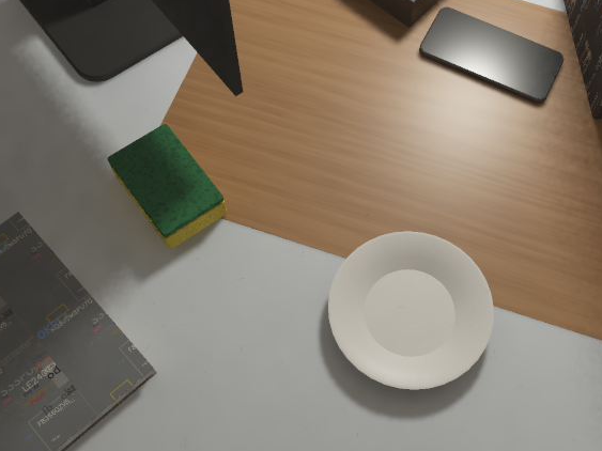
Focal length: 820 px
So how far away from us is the phone at (492, 55) in this picture (centimetres)? Digits only.

85.7

Give the depth of the plate at (411, 310) relative to the camera. Answer in centimetres. Digits only.

74.7

How far is the phone at (492, 55) to the sponge at (168, 185) (centimetres)? Digits only.

36.5

Tell me the distance from the camera to the sponge at (168, 185). Answer in centimetres. Digits only.

77.1

What distance separates pixel (241, 406) from the plate at (411, 310) (centimetres)? Digits only.

17.4

Pixel (109, 339) is less than 40 cm from camera, true? True or false?

false

From this vantage point, how far off is pixel (497, 109) (centimetres)? Digits only.

83.9

